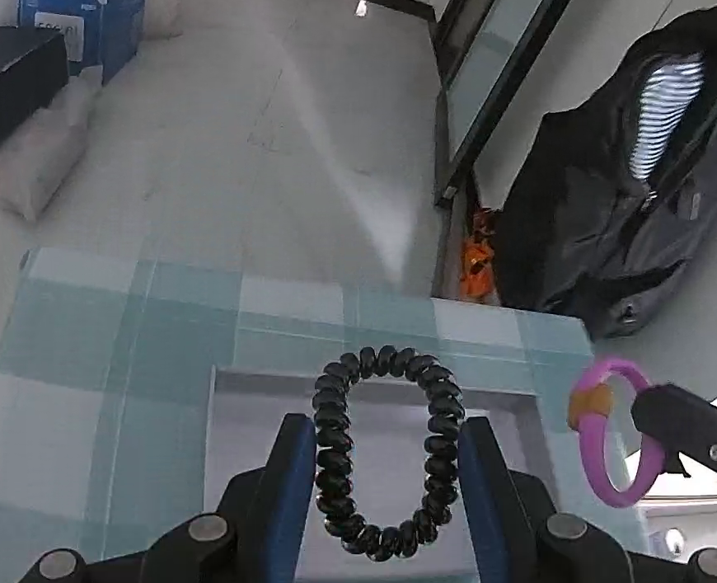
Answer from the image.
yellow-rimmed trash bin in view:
No
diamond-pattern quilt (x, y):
Not in view
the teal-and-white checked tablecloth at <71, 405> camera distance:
24.7 centimetres
